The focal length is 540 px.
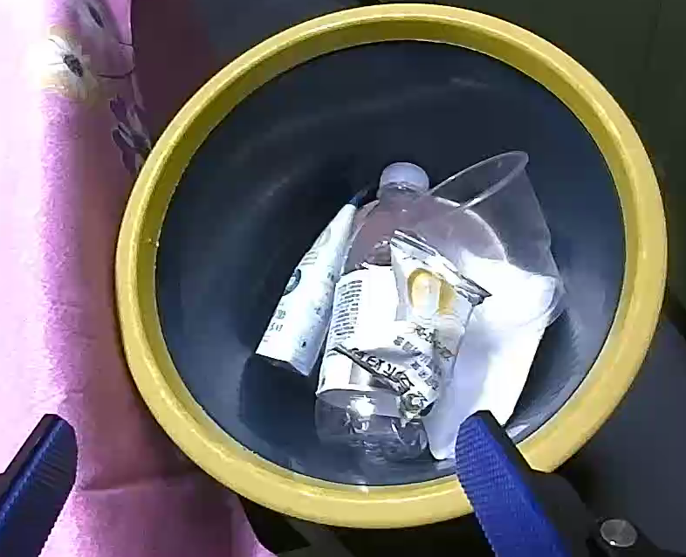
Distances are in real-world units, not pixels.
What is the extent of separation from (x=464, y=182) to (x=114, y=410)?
226 millimetres

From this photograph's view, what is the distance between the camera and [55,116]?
22.3 cm

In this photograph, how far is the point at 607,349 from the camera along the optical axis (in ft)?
0.574

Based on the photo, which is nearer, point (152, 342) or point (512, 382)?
point (152, 342)

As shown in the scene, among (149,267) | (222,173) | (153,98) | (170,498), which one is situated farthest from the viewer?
(153,98)

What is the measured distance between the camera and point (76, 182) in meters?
0.218

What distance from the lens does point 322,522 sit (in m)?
0.172

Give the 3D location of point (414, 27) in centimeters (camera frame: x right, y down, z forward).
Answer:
(3.8, -12.2, 24.2)

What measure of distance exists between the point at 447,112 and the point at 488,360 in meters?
0.137

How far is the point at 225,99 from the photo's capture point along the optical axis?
25.7cm

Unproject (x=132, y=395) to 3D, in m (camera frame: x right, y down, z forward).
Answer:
(-0.085, 0.048, 0.203)

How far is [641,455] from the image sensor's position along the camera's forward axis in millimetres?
712

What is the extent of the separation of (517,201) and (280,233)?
0.145m

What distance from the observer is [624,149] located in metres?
0.191

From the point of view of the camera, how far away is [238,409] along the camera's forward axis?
247 millimetres

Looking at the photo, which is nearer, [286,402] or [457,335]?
[457,335]

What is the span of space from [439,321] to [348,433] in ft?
0.272

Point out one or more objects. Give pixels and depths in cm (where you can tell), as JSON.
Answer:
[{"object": "clear plastic bottle", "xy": [379, 336]}, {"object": "clear cup", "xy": [501, 205]}, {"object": "white tube", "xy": [309, 301], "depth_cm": 31.9}, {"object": "bin", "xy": [178, 161], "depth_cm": 25.2}, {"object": "small packet", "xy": [431, 292], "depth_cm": 24.5}]
